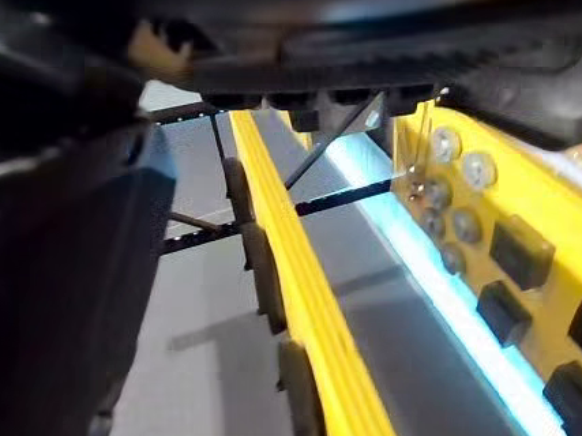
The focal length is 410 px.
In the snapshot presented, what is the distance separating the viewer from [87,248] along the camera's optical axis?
5.3 centimetres

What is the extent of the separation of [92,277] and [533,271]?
0.895m

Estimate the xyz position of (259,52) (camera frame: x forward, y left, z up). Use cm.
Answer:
(6.3, 0.5, 2.6)

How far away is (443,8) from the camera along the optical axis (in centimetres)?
5.3

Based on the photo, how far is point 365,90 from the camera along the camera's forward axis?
89mm

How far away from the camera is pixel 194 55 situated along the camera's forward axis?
0.062 m

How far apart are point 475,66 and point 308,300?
504mm

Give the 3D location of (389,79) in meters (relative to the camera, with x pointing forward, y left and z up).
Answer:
(0.073, -0.018, 0.025)

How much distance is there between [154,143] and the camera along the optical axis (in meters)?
0.064

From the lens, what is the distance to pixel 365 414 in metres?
0.452

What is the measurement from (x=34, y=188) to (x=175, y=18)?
0.088 ft

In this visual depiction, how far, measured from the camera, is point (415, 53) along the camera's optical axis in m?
0.064

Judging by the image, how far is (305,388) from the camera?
0.584 meters

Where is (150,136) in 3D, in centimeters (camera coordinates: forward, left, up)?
(6.2, 2.1, 1.2)

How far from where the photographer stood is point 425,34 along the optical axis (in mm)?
58
